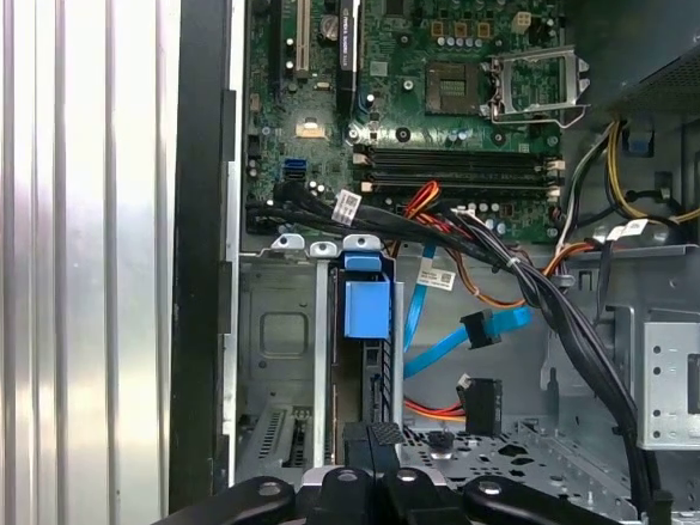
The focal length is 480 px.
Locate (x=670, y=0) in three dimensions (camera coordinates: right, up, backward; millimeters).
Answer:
(182, 149, -271)

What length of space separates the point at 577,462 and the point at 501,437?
6.3cm

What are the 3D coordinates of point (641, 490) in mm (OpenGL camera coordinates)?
(149, -117, -243)

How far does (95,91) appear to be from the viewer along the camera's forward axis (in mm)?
369

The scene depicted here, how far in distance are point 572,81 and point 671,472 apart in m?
0.26

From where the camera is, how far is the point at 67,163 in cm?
36.7

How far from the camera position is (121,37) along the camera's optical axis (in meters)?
0.37

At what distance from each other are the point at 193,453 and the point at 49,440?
243 mm

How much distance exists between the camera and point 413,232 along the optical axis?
0.978ft

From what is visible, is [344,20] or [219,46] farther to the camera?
[344,20]

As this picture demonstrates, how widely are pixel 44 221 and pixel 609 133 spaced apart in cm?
44.3

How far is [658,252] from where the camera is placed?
0.26 m

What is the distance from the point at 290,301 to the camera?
372mm

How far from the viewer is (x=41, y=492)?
1.184 ft

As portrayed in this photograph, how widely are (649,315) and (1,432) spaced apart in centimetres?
46.2

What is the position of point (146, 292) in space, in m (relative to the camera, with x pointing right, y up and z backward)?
(-0.160, -0.024, -0.369)

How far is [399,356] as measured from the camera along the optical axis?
23.0 centimetres

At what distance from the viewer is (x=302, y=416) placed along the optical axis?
34.3 cm

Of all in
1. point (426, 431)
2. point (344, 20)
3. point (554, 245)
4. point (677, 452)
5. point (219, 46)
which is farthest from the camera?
point (554, 245)

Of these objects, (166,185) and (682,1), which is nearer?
(682,1)

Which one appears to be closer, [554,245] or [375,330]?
[375,330]

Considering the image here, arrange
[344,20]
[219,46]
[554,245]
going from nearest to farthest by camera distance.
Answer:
[219,46], [344,20], [554,245]

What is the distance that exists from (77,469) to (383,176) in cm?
32.9
